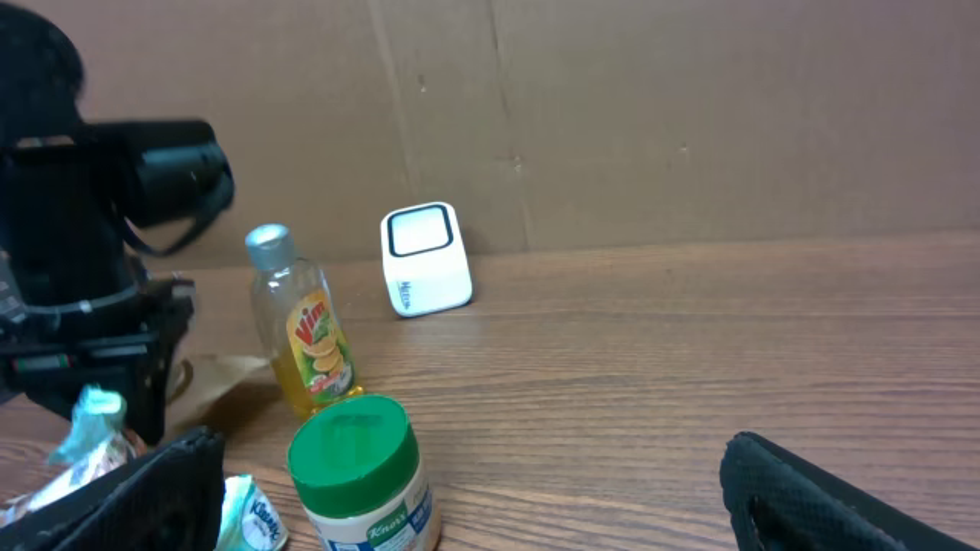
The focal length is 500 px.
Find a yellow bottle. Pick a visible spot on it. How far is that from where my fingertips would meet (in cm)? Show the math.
Where the fingertips would meet: at (484, 455), depth ≈ 9.5 cm
Yellow bottle: at (303, 343), depth ≈ 37.2 cm
Ahead = object depth − fingertip depth = 37.2 − 9.5 = 27.7 cm
Right of the fingertips ≈ -13.6 cm
Down from the fingertips ≈ 1.8 cm
Straight-line distance = √(ahead² + right² + down²) = √(27.7² + (-13.6)² + 1.8²) = 30.9 cm
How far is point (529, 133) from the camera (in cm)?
58.6
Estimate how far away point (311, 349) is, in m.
0.375
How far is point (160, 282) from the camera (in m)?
0.373
